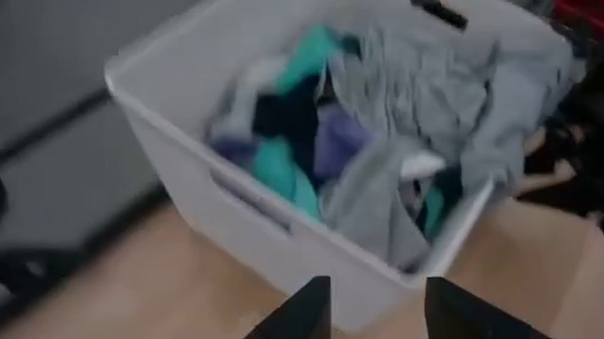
Left/right offset of the bin at <170, 74> with respect to the end effector? Give it in cm.
left by 16.6 cm

Checking: how far is the bin at <170, 74> from my camera right now? Give it in cm.
~36.4 cm

How far is the bin at <170, 74> from the tool's pointing line, up or down, in the wrist camera image? Give it in cm.
up by 5.9 cm

